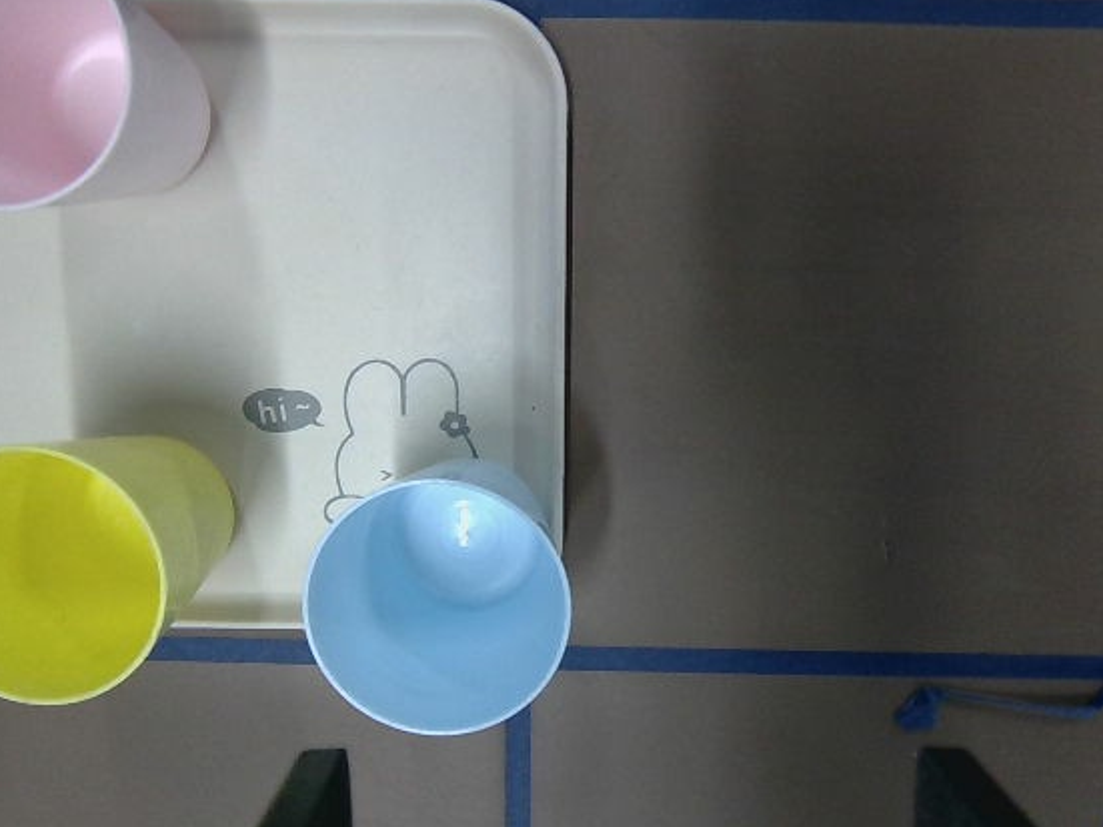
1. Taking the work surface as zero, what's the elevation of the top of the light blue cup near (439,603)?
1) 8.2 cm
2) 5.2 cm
1)
